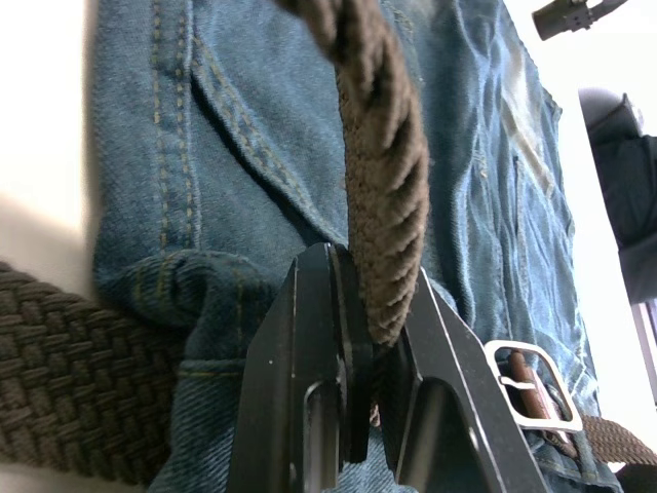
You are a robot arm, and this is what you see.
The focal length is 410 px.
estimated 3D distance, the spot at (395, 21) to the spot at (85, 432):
25 cm
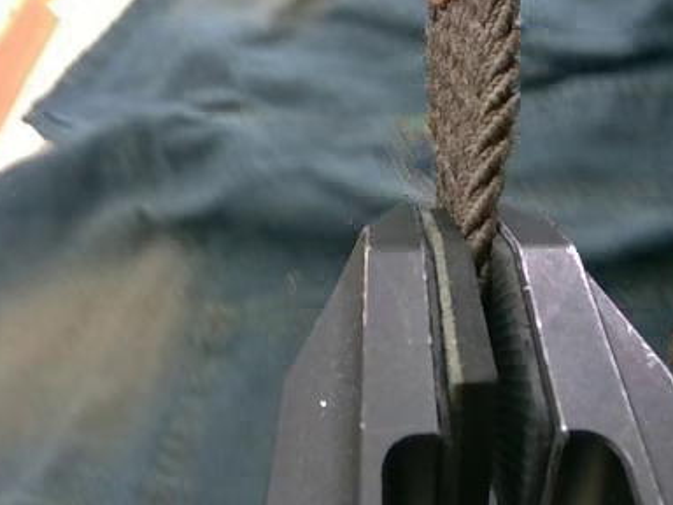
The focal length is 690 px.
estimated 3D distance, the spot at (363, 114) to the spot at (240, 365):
10 cm
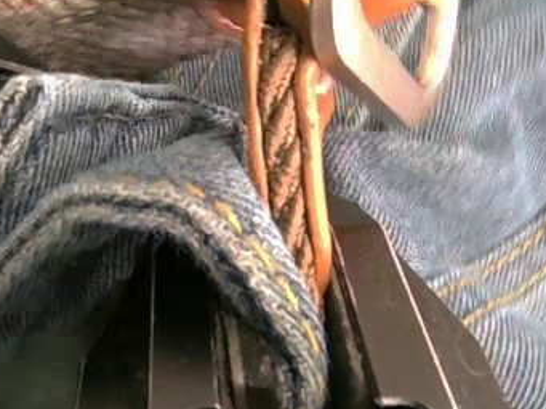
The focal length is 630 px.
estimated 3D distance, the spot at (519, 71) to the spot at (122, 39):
8 cm
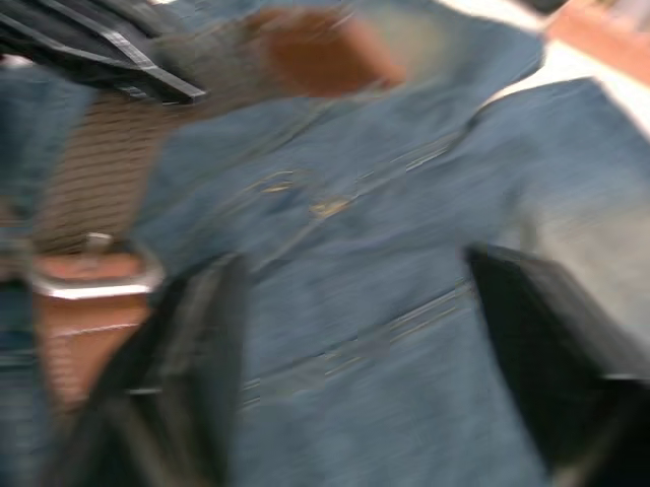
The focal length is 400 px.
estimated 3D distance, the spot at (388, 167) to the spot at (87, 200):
18 cm
